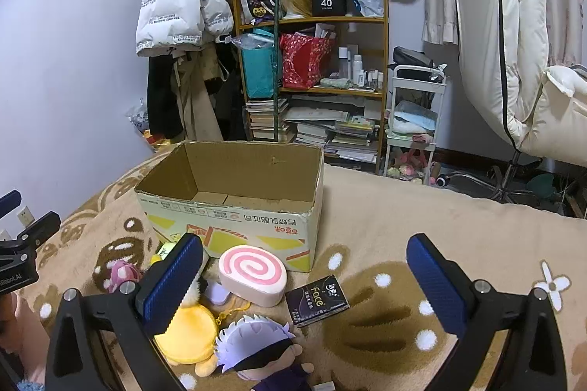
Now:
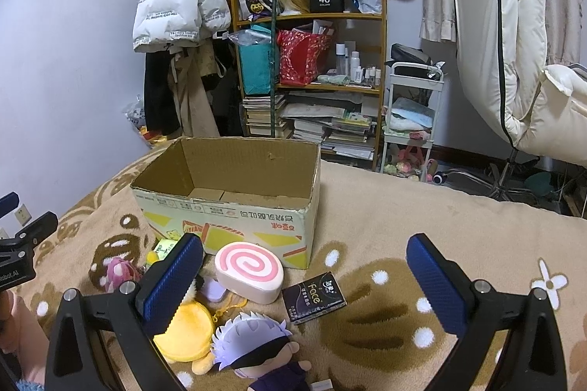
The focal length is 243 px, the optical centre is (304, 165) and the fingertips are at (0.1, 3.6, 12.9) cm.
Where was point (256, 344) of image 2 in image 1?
[259, 347]
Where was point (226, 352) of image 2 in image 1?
[229, 354]
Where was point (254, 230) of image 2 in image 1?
[257, 234]
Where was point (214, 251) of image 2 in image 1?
[217, 254]
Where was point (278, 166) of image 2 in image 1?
[281, 170]
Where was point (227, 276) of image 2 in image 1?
[230, 279]
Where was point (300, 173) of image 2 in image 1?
[303, 177]
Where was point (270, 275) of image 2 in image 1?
[273, 278]
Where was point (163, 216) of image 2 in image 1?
[167, 219]
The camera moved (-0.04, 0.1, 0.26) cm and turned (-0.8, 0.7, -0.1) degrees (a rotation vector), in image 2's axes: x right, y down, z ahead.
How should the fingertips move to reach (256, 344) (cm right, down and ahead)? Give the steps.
Match in image 1: (259, 347)
Lens distortion: too large to triangulate
Estimated depth ≈ 17.8 cm
Right of the camera ≈ -4.5 cm
Down from the camera ≈ 16.8 cm
Offset = (right, down, depth) - fingertips = (-4.5, 16.8, 17.8) - (0.1, 3.6, 12.9) = (-4.6, 13.2, 4.9) cm
Would the fingertips close on that exact spot? no
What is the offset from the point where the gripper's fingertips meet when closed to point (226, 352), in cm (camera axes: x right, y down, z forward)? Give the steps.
Match in image 1: (229, 354)
Lens distortion: too large to triangulate
Estimated depth ≈ 17.4 cm
Right of the camera ≈ -7.6 cm
Down from the camera ≈ 18.2 cm
Offset = (right, down, depth) - fingertips = (-7.6, 18.2, 17.4) - (0.1, 3.6, 12.9) = (-7.7, 14.6, 4.5) cm
Would the fingertips close on that exact spot? no
